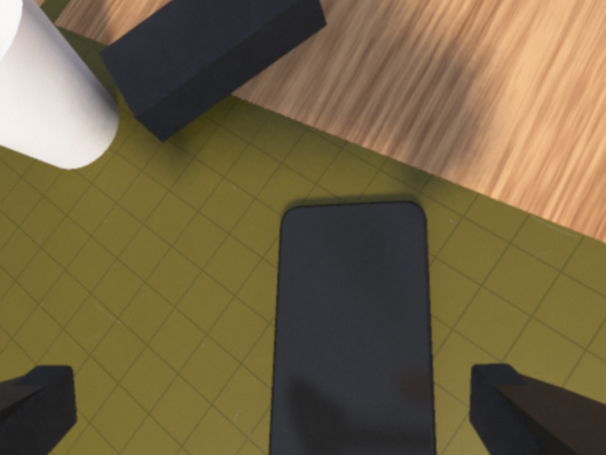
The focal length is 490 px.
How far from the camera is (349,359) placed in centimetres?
21.6

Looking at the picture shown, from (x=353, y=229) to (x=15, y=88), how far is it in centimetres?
16.7

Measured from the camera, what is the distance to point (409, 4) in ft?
0.891

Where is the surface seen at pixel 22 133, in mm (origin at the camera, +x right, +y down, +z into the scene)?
(-141, -47, 244)

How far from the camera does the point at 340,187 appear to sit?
0.820 feet

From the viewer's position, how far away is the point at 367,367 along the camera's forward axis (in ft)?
0.699

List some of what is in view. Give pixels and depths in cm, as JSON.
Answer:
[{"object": "cup", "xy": [20, 85], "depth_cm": 22.1}, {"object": "box", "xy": [214, 37], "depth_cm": 25.9}, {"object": "phone", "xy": [353, 375], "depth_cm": 21.4}]

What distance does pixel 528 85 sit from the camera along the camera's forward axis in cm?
24.1

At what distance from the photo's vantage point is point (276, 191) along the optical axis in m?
0.258

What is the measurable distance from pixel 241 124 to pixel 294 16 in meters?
0.064

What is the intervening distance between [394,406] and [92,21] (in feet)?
1.005

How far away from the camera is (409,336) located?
21.3 cm

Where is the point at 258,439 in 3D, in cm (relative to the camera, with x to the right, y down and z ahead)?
(-2.0, 9.7, 22.3)

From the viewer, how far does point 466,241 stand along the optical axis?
0.744ft
